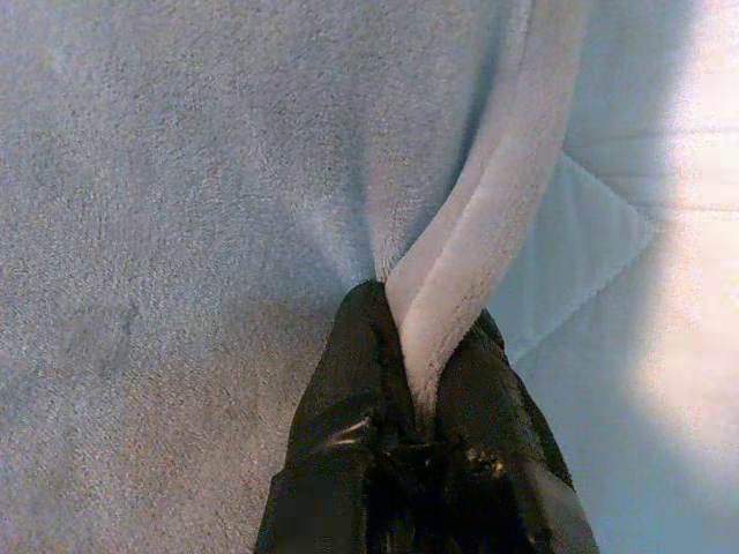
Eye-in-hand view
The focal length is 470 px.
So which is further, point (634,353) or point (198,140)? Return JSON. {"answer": "point (634,353)"}
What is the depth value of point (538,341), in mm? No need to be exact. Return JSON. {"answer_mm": 141}
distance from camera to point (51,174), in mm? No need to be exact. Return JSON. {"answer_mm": 94}
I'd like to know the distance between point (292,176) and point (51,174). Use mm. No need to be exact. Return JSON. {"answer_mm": 49}
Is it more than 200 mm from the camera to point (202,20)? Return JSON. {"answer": false}
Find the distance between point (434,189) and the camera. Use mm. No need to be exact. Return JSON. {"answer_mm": 87}
